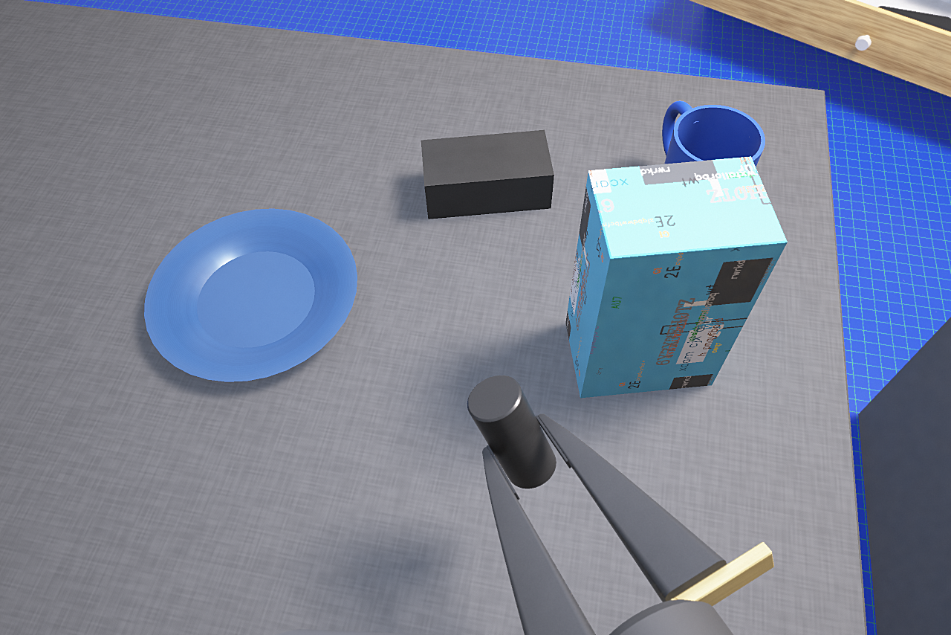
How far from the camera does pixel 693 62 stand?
1706mm

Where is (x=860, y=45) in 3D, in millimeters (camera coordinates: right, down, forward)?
(754, -531, 1433)

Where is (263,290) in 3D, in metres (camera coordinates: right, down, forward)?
(-0.171, -0.022, 0.591)

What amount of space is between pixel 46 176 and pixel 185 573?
41.0cm

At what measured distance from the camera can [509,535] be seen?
343 millimetres

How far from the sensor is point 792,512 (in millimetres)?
487

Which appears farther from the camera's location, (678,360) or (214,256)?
(214,256)

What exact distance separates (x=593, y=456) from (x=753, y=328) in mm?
268

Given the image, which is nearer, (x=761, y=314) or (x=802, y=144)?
(x=761, y=314)

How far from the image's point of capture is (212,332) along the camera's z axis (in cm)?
57.0

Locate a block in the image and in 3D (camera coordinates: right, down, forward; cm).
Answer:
(487,174), at (1.0, -11.8, 60.5)

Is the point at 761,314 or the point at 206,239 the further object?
the point at 206,239

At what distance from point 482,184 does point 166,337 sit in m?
0.275

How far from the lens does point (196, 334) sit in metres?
0.566

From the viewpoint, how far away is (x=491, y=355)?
0.558 metres

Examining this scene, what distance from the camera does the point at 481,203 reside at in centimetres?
62.3

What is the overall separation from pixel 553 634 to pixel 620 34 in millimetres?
1709

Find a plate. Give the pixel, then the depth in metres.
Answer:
(250, 295), 0.589 metres

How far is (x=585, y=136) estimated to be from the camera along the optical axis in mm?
685
